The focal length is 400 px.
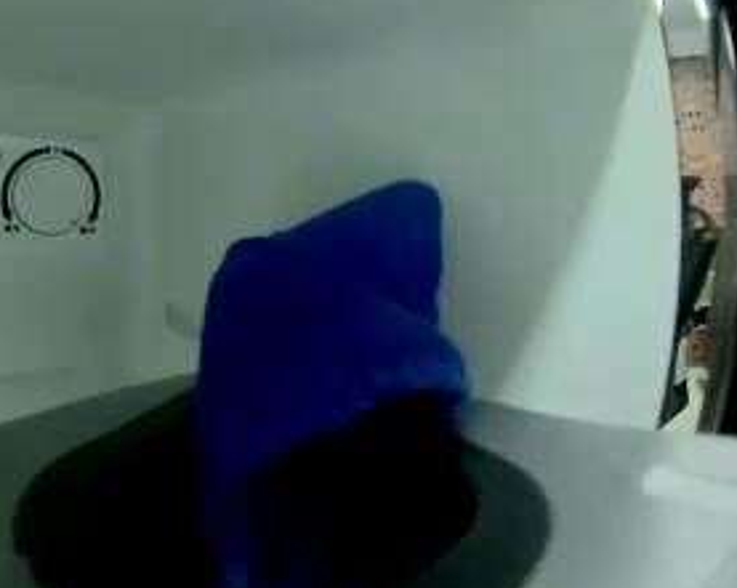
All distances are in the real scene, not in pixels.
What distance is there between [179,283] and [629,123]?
0.572 feet

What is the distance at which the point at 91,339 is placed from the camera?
16.8cm

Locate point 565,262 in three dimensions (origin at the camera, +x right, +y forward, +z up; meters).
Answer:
(0.046, 0.094, 0.006)

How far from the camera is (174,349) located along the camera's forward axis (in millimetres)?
182

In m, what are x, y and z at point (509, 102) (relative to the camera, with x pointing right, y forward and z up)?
(0.037, 0.092, 0.045)

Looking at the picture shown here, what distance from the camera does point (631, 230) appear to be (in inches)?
3.42

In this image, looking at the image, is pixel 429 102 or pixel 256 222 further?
pixel 256 222

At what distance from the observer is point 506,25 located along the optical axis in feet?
0.269

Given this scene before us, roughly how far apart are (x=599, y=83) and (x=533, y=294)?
5.1 centimetres

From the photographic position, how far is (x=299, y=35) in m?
0.092

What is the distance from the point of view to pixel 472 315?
108 mm

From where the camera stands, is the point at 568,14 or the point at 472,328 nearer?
the point at 568,14

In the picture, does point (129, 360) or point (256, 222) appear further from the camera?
point (129, 360)

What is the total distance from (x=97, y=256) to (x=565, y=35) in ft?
0.646

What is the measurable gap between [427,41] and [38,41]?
120mm

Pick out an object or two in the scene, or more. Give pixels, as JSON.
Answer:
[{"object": "blue cloth", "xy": [328, 349]}]

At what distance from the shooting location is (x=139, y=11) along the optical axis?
0.074 m

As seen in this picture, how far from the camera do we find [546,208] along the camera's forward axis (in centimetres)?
9.4
